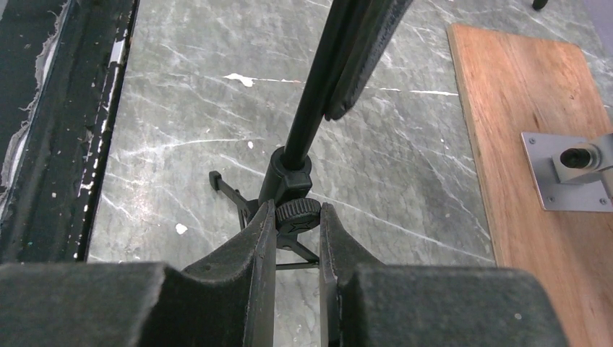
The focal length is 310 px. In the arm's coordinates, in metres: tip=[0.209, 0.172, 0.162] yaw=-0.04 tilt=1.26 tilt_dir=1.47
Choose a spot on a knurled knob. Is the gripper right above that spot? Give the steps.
Knurled knob: at (298, 210)
Spot straight below the gripper: (300, 211)
Error right in the image ≈ -0.004 m
Error up in the image ≈ -0.005 m
Image right, in the arm's axes = (cos(yaw), sin(yaw)) = (cos(-0.04), sin(-0.04)) = (0.999, -0.040)
Image up, in the arm's axes = (-sin(yaw), cos(yaw)) = (0.040, 0.999)
Move = error right × image right + error up × image up = -0.004 × (0.999, -0.040) + (-0.005) × (0.040, 0.999) = (-0.004, -0.005) m
Goal = tip + move = (0.209, 0.172) + (-0.004, -0.005) = (0.205, 0.167) m
Distance to move = √((-0.004)² + (-0.005)²) = 0.006 m
Lined up (within 0.02 m)? 0.006 < 0.02, so yes
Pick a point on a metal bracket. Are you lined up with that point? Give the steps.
Metal bracket: at (571, 169)
Spot straight below the gripper: (300, 211)
Error right in the image ≈ 0.326 m
Error up in the image ≈ 0.096 m
Image right, in the arm's axes = (cos(yaw), sin(yaw)) = (cos(-0.04), sin(-0.04)) = (0.999, -0.040)
Image up, in the arm's axes = (-sin(yaw), cos(yaw)) = (0.040, 0.999)
Move = error right × image right + error up × image up = 0.326 × (0.999, -0.040) + 0.096 × (0.040, 0.999) = (0.330, 0.083) m
Goal = tip + move = (0.209, 0.172) + (0.330, 0.083) = (0.539, 0.255) m
Distance to move = √(0.330² + 0.083²) = 0.340 m
Lined up (within 0.02 m)? 0.340 ≥ 0.02, so no
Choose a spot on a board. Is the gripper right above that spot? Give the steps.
Board: at (506, 108)
Spot straight below the gripper: (300, 211)
Error right in the image ≈ 0.290 m
Error up in the image ≈ 0.189 m
Image right, in the arm's axes = (cos(yaw), sin(yaw)) = (cos(-0.04), sin(-0.04)) = (0.999, -0.040)
Image up, in the arm's axes = (-sin(yaw), cos(yaw)) = (0.040, 0.999)
Move = error right × image right + error up × image up = 0.290 × (0.999, -0.040) + 0.189 × (0.040, 0.999) = (0.297, 0.177) m
Goal = tip + move = (0.209, 0.172) + (0.297, 0.177) = (0.506, 0.349) m
Distance to move = √(0.297² + 0.177²) = 0.346 m
Lined up (within 0.02 m)? 0.346 ≥ 0.02, so no
